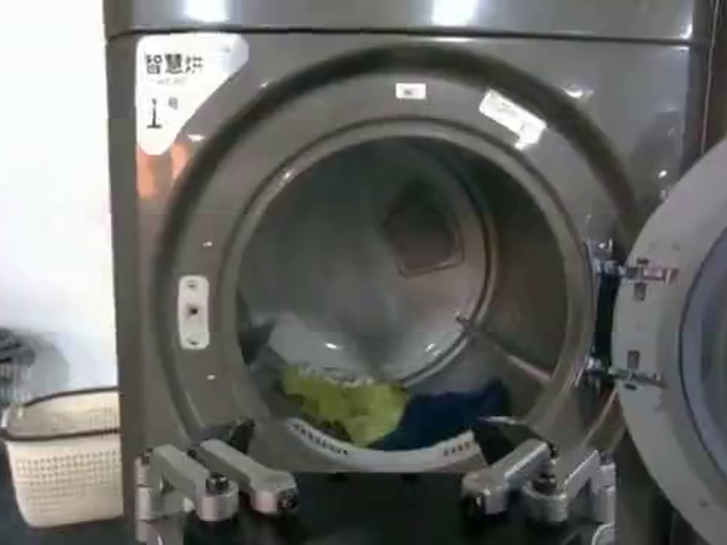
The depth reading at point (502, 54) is 10.4 in.
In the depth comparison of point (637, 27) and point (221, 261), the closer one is point (221, 261).
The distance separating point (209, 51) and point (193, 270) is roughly 4.4 in.
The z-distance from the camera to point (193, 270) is 9.2 in.
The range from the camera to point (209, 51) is 9.6 in.
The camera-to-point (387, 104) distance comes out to 10.4 in.
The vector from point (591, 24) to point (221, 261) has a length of 9.2 in.
